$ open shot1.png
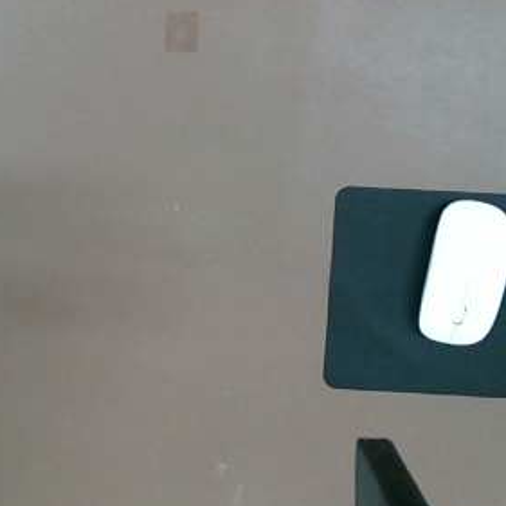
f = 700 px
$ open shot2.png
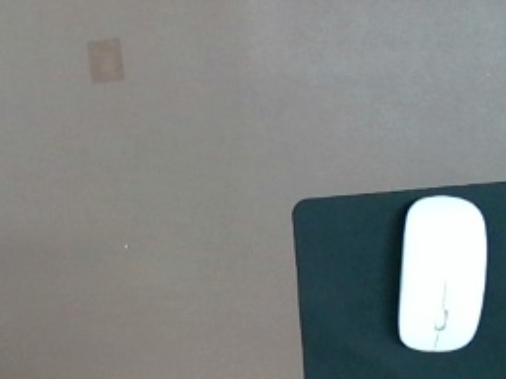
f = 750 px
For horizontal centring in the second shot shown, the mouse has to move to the left.
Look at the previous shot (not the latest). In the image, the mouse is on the right.
